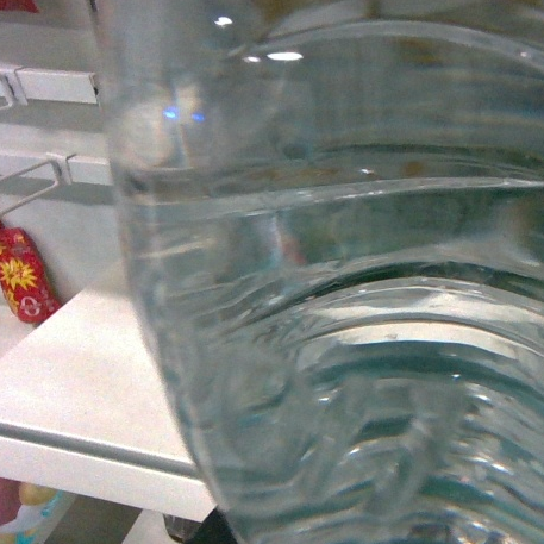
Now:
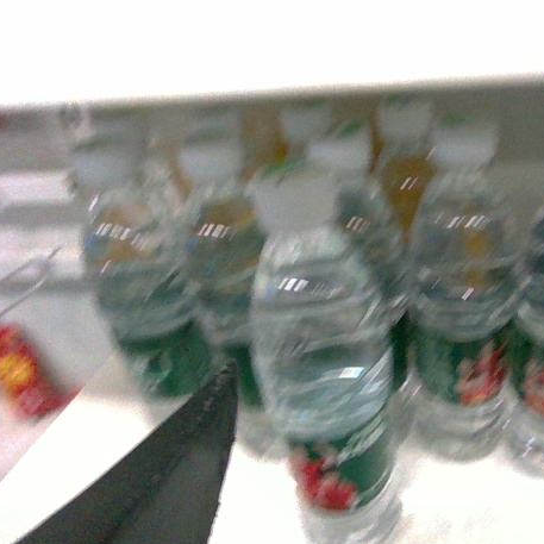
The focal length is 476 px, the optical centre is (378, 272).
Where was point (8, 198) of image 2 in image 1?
[30, 94]
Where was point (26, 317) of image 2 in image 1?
[35, 222]
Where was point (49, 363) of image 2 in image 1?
[52, 272]
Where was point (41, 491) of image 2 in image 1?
[41, 369]
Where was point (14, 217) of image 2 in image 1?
[34, 115]
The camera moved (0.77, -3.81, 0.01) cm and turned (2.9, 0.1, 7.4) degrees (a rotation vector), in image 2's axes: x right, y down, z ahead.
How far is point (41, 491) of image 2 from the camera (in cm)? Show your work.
Match in image 1: (41, 369)
Lens distortion: small
Without the rotation = (41, 369) rotated by (-2.9, -0.1, -7.4) degrees = (52, 438)
Disparity in y = 438 - 491 = -53 px
Pixels from centre = 438 - 272 = 166 px
Depth = (focal length · move down - pixels from centre · move ahead) / disparity = (476 · (-3.81) - 166 · 0.01) / (-53) = (-1813.56 - 1.66) / (-53) = -1815.22 / (-53) = 34.2 cm
